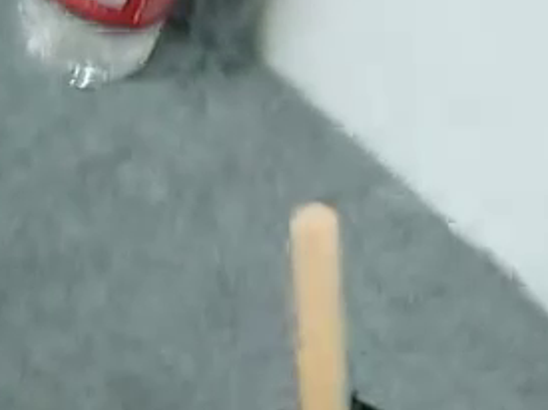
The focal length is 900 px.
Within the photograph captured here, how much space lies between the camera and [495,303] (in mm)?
417

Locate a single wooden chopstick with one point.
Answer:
[313,307]

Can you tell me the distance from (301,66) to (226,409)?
18.1 centimetres

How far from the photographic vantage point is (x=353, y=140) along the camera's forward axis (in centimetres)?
44.1

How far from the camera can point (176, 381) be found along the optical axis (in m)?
0.340

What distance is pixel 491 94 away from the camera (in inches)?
15.73

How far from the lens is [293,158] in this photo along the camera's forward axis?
0.424 metres

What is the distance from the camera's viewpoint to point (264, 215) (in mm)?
403

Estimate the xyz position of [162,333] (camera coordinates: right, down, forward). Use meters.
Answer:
(-0.042, 0.049, 0.350)

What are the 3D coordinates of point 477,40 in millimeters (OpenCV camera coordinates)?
(89, -72, 393)

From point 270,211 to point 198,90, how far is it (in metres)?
0.070

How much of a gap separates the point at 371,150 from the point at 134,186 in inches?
4.80

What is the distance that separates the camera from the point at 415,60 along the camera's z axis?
0.411 meters

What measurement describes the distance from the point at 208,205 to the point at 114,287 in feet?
0.201

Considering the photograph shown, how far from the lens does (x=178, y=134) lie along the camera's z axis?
1.349 feet
